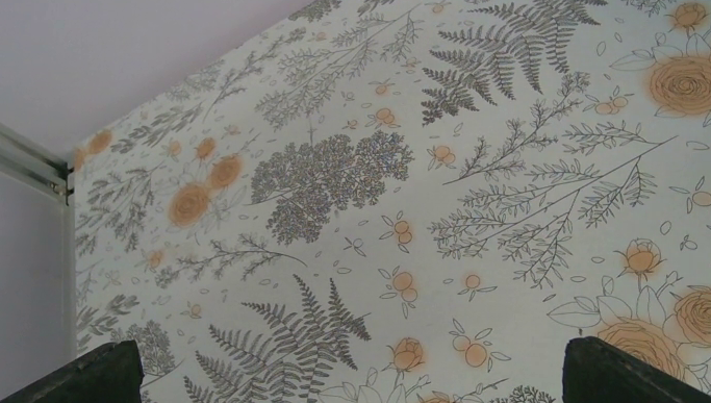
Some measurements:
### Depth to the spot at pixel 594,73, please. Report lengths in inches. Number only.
12.0

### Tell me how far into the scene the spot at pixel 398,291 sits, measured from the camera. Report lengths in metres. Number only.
0.285

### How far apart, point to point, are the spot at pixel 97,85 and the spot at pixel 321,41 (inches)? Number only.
9.1

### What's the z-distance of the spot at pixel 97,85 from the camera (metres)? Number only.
0.441

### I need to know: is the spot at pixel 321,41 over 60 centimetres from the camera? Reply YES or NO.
NO

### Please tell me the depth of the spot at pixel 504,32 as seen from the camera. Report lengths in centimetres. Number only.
34.4

